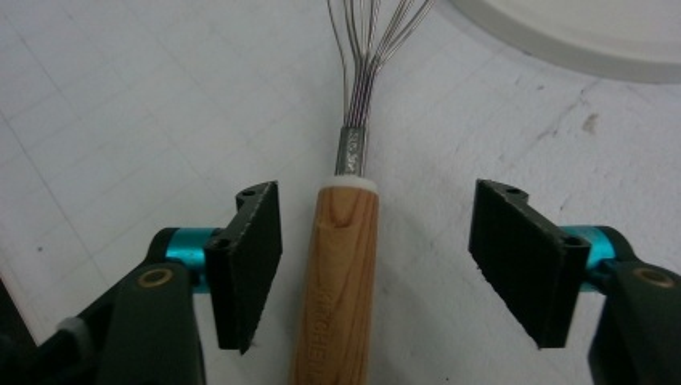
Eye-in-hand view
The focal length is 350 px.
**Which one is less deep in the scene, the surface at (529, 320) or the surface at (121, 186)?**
The surface at (529, 320)

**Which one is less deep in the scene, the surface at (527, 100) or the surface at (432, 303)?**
The surface at (432, 303)

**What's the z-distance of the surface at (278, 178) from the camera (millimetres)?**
138 mm

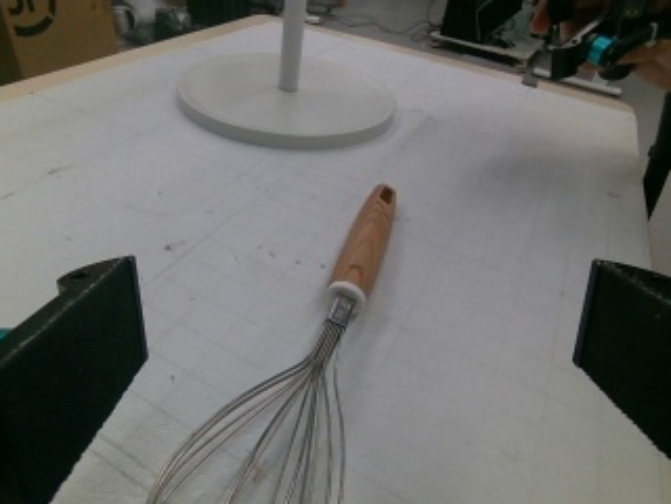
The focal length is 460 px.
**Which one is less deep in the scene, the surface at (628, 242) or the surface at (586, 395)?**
The surface at (586, 395)

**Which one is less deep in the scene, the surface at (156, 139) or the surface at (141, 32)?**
The surface at (156, 139)

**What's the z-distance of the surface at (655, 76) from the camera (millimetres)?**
420 mm

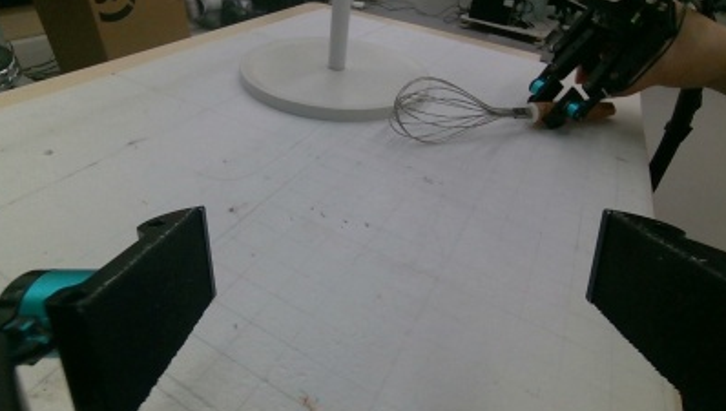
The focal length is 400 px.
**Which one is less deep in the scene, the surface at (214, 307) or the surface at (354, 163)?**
The surface at (214, 307)

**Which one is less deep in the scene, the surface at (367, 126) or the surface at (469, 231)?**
The surface at (469, 231)

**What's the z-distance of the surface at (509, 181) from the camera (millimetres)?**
321 mm

